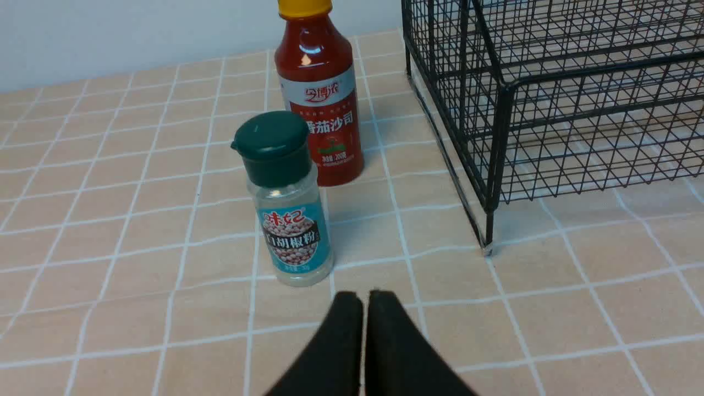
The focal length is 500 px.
(1) depth of point column 433, row 153
Tell me briefly.
Solution: 38.1 centimeters or so.
(2) How much distance separates the camera from point column 420, row 270? Answer in a sentence.
Solution: Its depth is about 29.8 centimeters.
(3) Please estimate how far point column 240, row 78 lies from point column 27, row 272. Tell me briefly.
Solution: Roughly 26.4 centimeters in a straight line.
